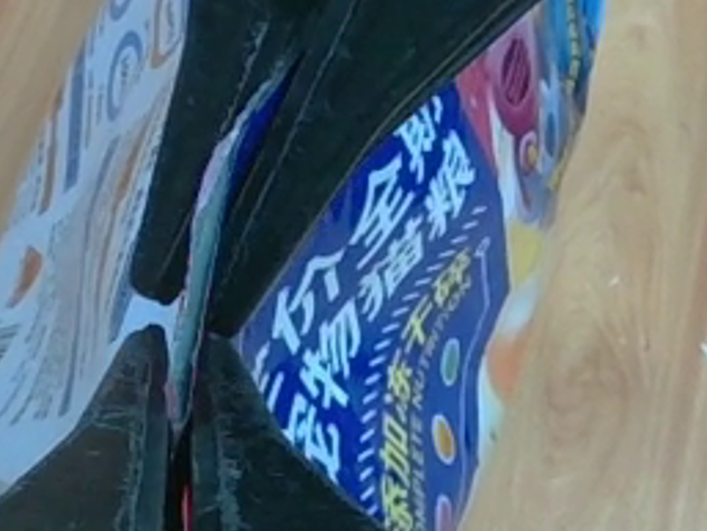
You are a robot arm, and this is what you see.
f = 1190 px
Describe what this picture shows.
Black gripper fingers are pinching the edge of a colourful printed cat food bag above a light wood-grain surface.
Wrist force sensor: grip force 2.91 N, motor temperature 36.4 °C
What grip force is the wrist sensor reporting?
The reported grip force is 2.91 N.
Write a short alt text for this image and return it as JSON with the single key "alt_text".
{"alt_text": "Black gripper jaws holding a blue and white printed pet food bag over a wooden surface"}
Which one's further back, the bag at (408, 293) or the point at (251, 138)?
bag at (408, 293)
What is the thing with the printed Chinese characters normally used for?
It is normally used to package and store cat food.
